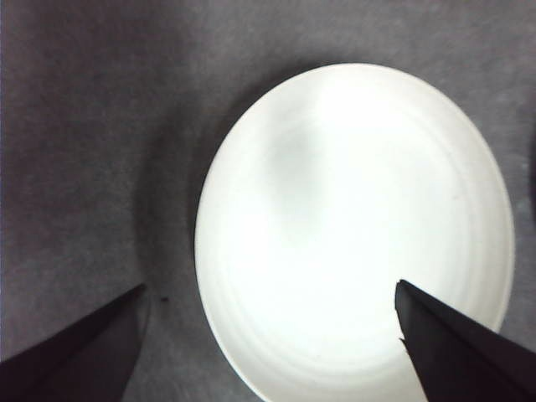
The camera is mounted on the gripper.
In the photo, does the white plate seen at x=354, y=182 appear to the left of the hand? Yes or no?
No
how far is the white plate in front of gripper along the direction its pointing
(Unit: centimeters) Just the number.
12.4
